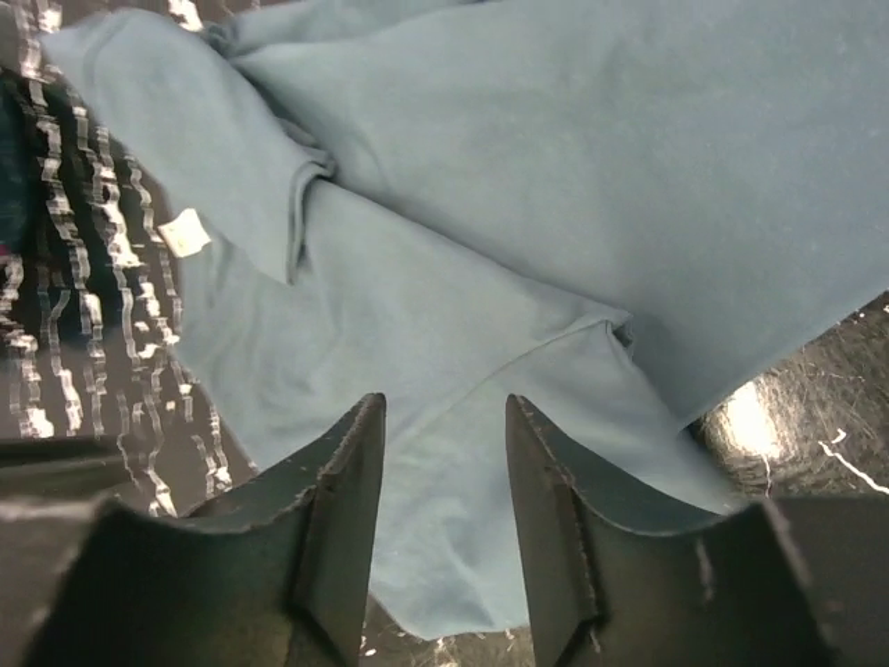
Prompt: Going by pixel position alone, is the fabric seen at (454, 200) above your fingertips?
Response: Yes.

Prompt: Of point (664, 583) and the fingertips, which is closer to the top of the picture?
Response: The fingertips are nearer the top of the picture than point (664, 583).

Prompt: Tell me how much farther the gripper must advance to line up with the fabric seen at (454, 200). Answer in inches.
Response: Approx. 6.8 in.

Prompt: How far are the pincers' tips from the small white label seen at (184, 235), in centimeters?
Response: 32.9 cm in a straight line.

